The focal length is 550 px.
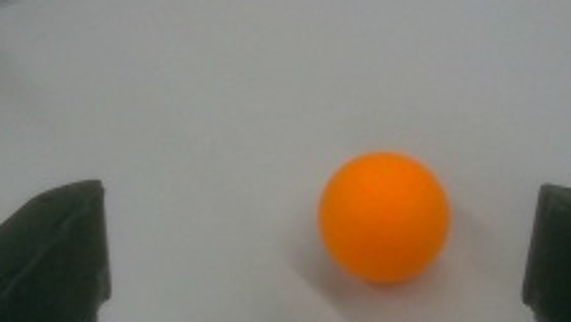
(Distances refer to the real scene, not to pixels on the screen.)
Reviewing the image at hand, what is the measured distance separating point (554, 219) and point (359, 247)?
0.078 m

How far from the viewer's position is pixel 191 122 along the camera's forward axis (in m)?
0.236

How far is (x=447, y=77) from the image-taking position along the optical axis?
9.86 inches

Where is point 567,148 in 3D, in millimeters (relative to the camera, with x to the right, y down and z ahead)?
(111, -5, 222)

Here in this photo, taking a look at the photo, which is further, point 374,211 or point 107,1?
point 107,1

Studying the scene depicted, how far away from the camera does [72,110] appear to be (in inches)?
9.55

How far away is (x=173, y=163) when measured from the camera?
0.726 feet

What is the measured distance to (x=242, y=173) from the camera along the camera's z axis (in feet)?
0.713

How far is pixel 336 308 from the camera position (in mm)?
180

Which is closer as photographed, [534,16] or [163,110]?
[163,110]

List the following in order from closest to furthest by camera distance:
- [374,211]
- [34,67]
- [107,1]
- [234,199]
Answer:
1. [374,211]
2. [234,199]
3. [34,67]
4. [107,1]

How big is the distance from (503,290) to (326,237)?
64mm

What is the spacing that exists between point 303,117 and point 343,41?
54mm

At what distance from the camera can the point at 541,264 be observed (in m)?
0.093

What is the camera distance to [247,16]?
283mm

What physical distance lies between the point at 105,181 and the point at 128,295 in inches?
2.07

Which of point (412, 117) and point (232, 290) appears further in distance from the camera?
point (412, 117)

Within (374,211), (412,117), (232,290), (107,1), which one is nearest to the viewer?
(374,211)

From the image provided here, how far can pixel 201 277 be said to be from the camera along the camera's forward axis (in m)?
0.188

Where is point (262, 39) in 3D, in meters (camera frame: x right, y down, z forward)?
(-0.011, -0.059, 0.271)

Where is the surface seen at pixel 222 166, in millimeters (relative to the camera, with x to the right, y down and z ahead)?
(-25, 2, 220)

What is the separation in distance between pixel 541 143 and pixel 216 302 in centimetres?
14.3
